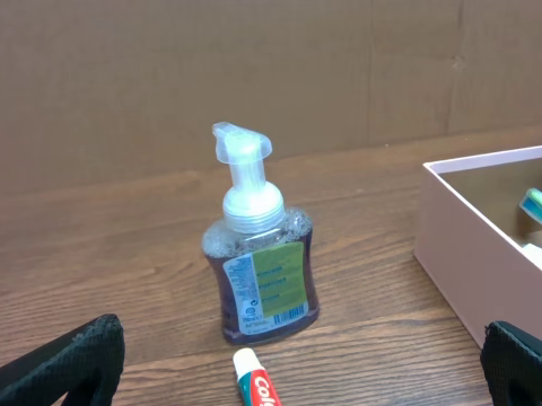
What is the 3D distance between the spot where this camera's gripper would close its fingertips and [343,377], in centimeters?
19.8

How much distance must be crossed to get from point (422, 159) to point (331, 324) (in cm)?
35.9

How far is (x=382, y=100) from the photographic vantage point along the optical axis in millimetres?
591

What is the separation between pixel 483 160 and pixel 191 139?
0.431 meters

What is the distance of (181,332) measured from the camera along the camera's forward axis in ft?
1.059

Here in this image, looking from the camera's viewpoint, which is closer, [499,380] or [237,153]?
[499,380]

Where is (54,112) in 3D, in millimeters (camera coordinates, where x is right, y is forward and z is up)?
(-313, 564, 133)

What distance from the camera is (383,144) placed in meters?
0.627

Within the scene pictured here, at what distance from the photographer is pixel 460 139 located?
60.8cm

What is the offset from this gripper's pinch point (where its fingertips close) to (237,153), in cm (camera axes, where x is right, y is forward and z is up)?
(-2.9, 14.1, 6.5)

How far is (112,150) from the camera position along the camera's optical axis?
1.963 ft

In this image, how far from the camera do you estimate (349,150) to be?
620 millimetres

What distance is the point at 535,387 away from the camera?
0.225 feet

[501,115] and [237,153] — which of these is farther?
[501,115]

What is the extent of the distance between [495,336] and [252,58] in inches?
20.84

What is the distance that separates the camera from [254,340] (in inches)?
11.63

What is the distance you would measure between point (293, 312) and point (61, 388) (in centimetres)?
22.9

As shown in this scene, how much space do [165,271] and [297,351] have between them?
17.8cm

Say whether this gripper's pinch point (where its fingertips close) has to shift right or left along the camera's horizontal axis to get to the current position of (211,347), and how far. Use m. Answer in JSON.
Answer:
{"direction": "left", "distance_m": 0.056}

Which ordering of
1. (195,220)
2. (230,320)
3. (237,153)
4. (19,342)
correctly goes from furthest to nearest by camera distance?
(195,220)
(19,342)
(230,320)
(237,153)

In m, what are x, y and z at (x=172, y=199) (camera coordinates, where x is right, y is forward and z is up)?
(-0.141, 0.546, 0.006)

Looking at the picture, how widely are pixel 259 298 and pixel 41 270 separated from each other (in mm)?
293

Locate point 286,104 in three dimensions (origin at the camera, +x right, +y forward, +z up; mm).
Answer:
(25, 583, 157)

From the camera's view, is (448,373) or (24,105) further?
(24,105)

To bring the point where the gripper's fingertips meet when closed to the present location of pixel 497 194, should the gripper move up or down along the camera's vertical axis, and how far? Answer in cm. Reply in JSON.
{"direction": "up", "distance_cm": 4.2}

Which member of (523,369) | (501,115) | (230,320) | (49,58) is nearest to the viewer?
(523,369)

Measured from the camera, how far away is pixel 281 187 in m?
0.533
